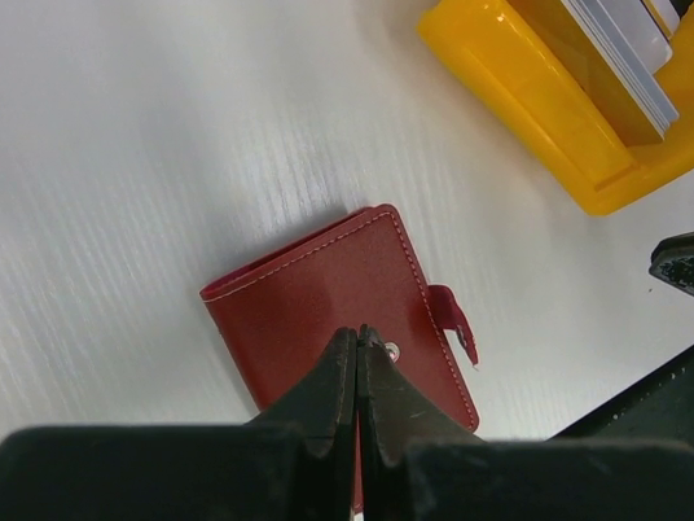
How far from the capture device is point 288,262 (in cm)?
17.3

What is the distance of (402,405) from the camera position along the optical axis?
0.087 metres

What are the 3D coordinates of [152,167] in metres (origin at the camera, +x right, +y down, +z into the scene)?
(-0.065, -0.031, 0.169)

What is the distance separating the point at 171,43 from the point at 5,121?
56 millimetres

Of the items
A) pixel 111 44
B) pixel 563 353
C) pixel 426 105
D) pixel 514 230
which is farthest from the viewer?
pixel 563 353

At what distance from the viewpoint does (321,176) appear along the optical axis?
196mm

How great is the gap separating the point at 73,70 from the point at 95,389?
0.101 m

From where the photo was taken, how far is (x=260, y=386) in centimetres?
17.7

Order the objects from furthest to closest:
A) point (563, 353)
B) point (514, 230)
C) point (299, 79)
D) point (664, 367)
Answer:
point (664, 367), point (563, 353), point (514, 230), point (299, 79)

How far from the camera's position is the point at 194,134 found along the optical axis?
17.4 centimetres

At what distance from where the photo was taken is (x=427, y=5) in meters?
0.210

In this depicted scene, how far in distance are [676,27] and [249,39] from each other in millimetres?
196

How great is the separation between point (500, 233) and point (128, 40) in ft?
0.559

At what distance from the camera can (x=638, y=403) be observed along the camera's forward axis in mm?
292

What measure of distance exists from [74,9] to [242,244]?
0.088m

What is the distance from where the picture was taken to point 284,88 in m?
0.187

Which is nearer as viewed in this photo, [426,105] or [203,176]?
[203,176]

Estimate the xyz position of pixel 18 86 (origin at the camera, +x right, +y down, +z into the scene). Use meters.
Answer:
(-0.097, -0.052, 0.151)

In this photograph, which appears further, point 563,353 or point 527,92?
point 563,353

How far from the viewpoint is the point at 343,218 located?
0.200 meters

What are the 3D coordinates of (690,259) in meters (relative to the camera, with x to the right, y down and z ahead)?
(0.130, 0.000, 0.187)

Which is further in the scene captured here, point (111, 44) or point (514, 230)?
point (514, 230)
